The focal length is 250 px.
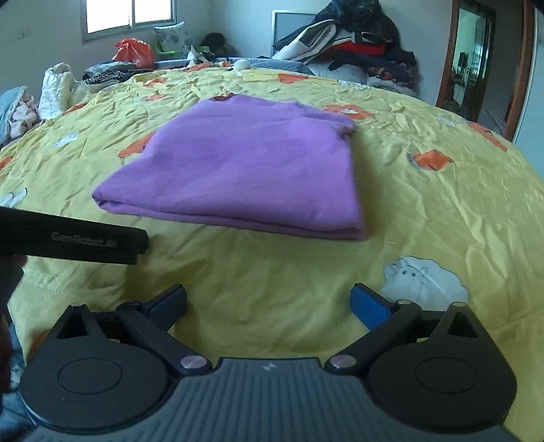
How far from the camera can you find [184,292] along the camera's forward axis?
131mm

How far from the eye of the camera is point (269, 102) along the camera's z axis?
387mm

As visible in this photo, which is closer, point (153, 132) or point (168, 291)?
point (168, 291)

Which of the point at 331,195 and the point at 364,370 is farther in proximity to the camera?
the point at 331,195

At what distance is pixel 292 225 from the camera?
17.8cm

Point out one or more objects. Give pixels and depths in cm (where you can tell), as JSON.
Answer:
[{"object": "red bag", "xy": [133, 53], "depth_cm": 117.9}, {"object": "doorway", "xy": [476, 61]}]

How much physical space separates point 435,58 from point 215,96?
2.245 m

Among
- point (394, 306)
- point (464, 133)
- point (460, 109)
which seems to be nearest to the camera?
point (394, 306)

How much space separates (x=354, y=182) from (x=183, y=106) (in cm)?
39.7

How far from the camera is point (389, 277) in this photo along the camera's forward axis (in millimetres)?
155

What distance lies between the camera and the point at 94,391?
37mm

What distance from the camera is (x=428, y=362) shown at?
4.9cm

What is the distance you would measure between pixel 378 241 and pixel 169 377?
6.68 inches

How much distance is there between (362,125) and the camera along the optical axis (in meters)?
0.369

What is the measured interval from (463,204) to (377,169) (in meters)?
0.109

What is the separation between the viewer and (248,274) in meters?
0.159

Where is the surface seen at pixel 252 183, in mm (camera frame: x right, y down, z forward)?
(-15, -36, 200)

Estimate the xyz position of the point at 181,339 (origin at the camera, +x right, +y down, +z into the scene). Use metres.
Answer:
(-0.050, 0.062, 0.125)
